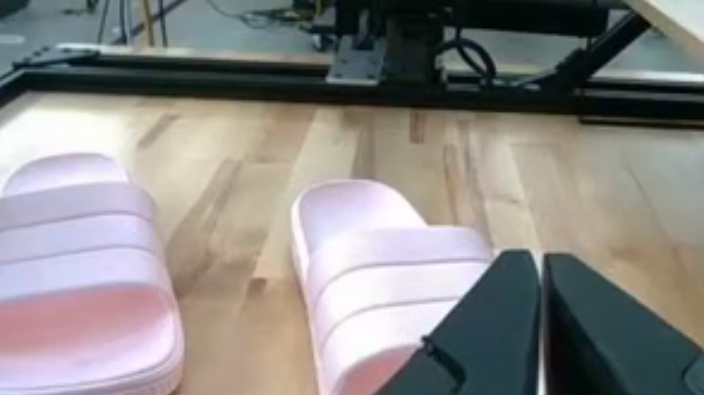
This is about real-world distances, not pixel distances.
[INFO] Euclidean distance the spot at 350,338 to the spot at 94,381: 10.4 centimeters
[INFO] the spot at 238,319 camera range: 38.4 centimeters
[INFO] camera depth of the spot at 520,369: 7.0 centimeters
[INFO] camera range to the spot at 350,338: 32.2 centimeters
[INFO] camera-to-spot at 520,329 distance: 7.8 centimeters
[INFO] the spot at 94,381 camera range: 33.4 centimeters
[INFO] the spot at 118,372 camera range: 33.9 centimeters
